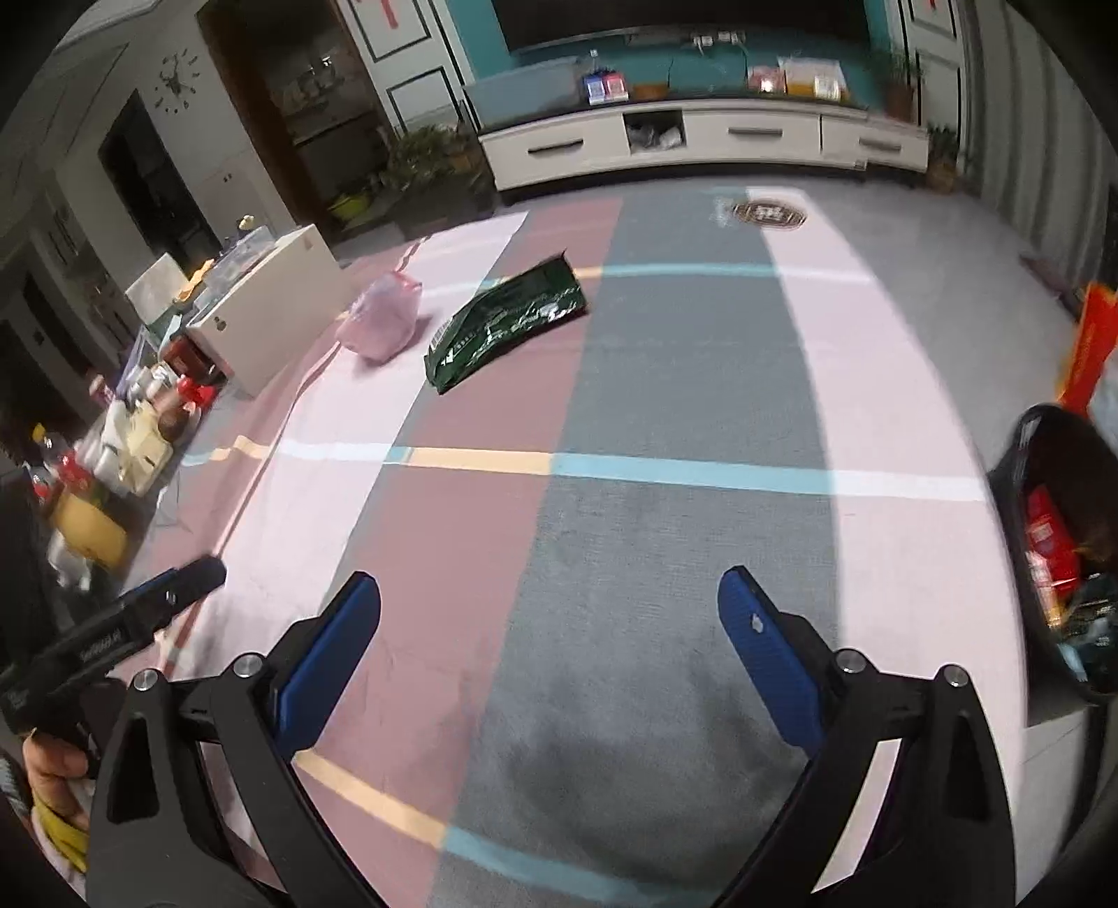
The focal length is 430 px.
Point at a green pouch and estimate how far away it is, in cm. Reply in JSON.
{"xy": [533, 301], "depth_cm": 31.2}
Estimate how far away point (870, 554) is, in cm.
16.3
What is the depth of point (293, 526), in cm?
27.1
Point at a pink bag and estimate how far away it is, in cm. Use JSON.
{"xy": [378, 326], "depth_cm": 33.5}
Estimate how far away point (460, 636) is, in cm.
19.6
